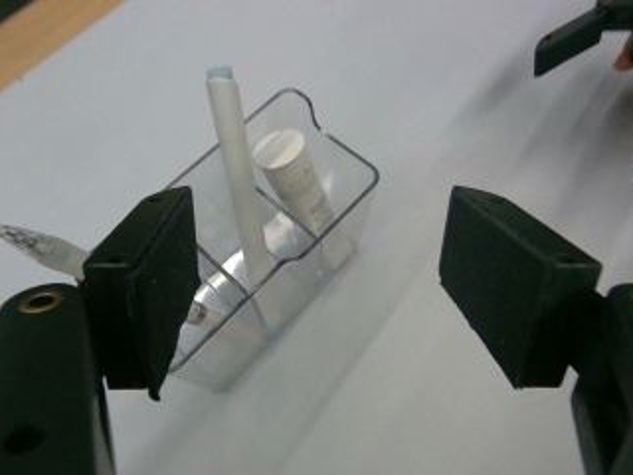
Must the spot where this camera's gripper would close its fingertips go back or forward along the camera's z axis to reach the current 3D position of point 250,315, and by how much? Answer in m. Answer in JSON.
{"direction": "forward", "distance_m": 0.067}

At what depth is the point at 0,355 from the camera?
58mm

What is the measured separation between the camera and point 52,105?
33.1cm

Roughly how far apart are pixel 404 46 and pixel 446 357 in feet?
0.81

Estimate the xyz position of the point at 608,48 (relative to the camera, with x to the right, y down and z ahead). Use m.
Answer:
(0.231, -0.150, 0.353)

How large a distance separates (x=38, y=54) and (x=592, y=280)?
45.3 cm

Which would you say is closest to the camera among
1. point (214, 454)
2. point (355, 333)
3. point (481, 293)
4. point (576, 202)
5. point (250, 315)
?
point (481, 293)

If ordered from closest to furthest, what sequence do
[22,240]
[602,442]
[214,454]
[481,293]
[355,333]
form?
[602,442], [481,293], [22,240], [214,454], [355,333]

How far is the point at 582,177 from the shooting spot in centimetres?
30.5

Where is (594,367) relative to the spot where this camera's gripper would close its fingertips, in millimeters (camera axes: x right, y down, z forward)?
(44, 20, -36)

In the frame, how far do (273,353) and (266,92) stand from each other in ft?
0.66

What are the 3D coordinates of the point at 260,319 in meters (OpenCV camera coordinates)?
(-0.026, 0.038, 0.198)

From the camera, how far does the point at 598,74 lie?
34.3cm

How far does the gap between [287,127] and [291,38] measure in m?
0.19

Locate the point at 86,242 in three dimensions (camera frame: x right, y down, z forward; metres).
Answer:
(-0.157, 0.003, 0.282)

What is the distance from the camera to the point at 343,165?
214 millimetres

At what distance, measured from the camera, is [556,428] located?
9.44 inches

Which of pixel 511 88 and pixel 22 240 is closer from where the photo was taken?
pixel 22 240

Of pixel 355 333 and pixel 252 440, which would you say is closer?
pixel 252 440

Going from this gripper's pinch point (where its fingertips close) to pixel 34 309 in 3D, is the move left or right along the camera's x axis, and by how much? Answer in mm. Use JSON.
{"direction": "left", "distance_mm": 50}

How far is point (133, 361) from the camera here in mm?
75

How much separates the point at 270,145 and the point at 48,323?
0.16m

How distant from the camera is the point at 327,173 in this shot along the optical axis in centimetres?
22.5

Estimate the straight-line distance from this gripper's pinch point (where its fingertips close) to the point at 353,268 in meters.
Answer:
0.17

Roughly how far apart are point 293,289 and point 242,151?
0.232 ft

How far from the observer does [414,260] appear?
11.00 inches
